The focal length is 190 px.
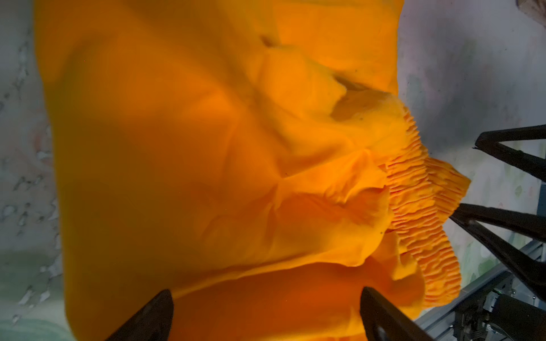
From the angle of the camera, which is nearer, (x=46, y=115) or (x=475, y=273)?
(x=46, y=115)

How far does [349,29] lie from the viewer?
13.1cm

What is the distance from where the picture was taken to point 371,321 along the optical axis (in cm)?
8.1

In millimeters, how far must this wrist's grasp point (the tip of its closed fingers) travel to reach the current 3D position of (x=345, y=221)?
63

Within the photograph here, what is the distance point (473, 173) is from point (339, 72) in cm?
31.1

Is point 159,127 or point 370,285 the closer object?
point 159,127

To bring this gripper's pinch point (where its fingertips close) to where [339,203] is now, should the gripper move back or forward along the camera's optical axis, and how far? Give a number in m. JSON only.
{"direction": "forward", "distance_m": 0.029}

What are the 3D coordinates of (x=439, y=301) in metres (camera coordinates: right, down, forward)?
(0.135, 0.083, 0.148)

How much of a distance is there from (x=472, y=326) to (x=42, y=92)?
590 millimetres

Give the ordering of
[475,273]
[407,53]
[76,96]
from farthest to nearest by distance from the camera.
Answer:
[475,273], [407,53], [76,96]

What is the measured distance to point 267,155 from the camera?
103mm

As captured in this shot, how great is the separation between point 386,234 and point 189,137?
0.146 meters

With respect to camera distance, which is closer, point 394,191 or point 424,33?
point 394,191

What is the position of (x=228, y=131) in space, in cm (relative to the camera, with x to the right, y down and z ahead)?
(-2.0, -2.6, 9.9)

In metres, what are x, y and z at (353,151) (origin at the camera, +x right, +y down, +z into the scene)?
(0.051, -0.019, 0.113)

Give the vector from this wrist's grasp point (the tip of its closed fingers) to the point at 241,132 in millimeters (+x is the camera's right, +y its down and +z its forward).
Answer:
(-12, -76, 5)

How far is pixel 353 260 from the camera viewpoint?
115 mm

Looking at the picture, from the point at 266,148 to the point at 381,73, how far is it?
124 millimetres

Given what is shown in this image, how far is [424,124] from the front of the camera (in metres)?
0.223

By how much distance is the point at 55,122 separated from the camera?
0.085 m

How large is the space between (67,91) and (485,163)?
0.487m

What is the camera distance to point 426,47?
0.679 ft

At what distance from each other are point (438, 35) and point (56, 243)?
1.218 feet

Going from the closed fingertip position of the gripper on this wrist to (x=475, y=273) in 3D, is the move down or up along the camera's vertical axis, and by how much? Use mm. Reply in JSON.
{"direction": "down", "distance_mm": 96}

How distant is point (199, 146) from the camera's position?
9.9cm

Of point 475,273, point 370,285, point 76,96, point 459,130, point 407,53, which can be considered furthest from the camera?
point 475,273

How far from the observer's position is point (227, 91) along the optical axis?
0.095 m
